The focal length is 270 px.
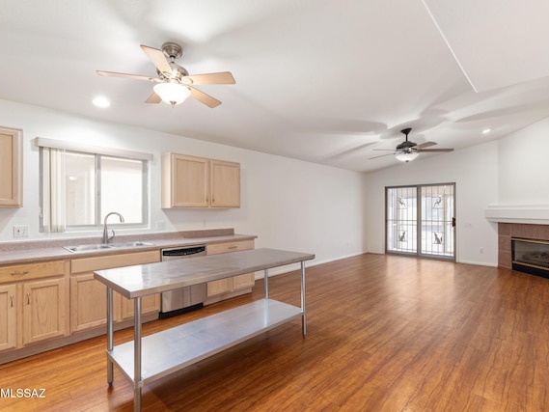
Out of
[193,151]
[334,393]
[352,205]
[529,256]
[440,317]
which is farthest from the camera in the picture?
[352,205]

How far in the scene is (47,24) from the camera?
5.77 feet

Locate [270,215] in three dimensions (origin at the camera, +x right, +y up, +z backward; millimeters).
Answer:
(-82, -191, -5394)

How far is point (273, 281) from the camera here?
16.3ft

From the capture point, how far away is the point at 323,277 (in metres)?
5.25

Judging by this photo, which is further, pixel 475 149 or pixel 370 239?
pixel 370 239

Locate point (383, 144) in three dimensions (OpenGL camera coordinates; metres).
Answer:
(2.13, 1.21, -5.33)

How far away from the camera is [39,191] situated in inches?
114

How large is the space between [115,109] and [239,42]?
182 centimetres

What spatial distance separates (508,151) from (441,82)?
434 centimetres

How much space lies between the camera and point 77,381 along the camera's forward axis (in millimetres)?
2065

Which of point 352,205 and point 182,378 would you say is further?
point 352,205

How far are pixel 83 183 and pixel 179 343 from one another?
2355 millimetres

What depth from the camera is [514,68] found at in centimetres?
246

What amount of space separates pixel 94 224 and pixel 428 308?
4445mm

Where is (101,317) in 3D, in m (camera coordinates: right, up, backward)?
(-1.77, -1.14, -2.73)

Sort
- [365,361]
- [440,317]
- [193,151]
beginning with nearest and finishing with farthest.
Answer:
[365,361] → [440,317] → [193,151]

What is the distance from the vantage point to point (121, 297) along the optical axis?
9.34 feet

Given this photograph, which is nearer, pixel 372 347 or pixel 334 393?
pixel 334 393

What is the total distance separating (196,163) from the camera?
390 centimetres

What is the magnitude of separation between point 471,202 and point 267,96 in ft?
19.7

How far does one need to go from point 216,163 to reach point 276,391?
307cm

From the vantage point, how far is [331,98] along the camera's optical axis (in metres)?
3.13
